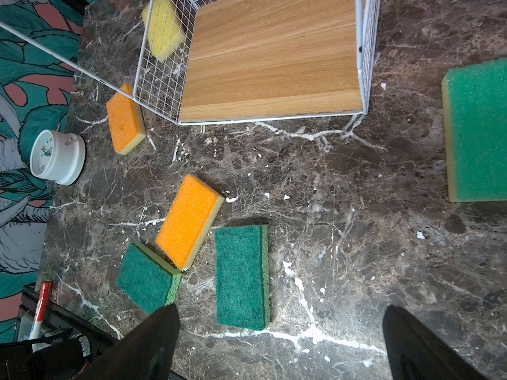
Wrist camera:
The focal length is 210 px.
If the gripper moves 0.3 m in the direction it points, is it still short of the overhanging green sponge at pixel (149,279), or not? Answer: No.
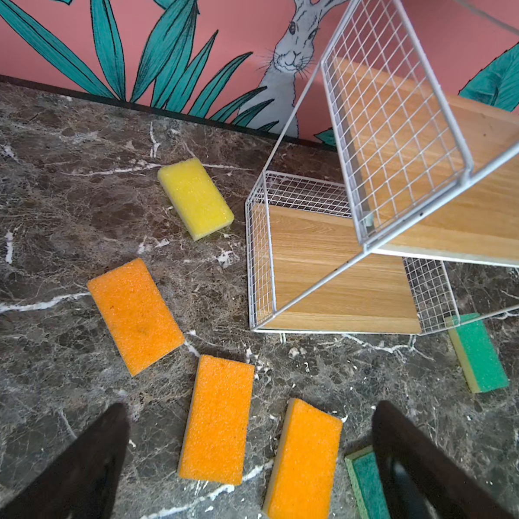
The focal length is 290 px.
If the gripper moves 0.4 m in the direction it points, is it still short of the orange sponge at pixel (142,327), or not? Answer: No.
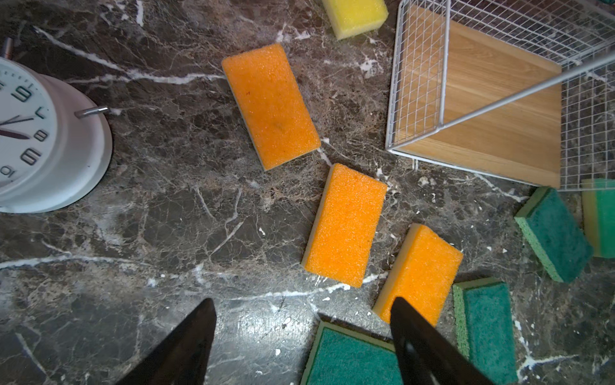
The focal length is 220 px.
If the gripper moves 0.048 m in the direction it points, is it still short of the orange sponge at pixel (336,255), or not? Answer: Yes.
